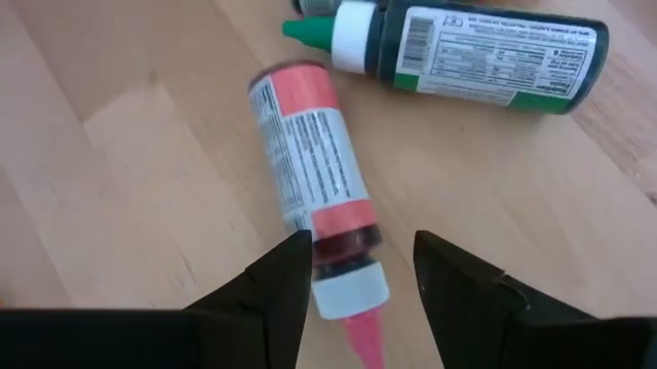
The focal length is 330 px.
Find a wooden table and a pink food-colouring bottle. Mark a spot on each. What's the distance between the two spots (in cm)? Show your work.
Wooden table: at (124, 165), depth ≈ 16.6 cm
Pink food-colouring bottle: at (309, 174), depth ≈ 12.2 cm
Gap in the image plane ≈ 9.7 cm
Depth gap = 16.6 − 12.2 = 4.4 cm
Total distance = √(gap in the image plane² + depth gap²) = √(9.7² + 4.4²) = 10.7 cm
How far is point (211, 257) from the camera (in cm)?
15.4
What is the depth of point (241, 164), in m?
0.159
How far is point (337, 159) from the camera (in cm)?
12.5
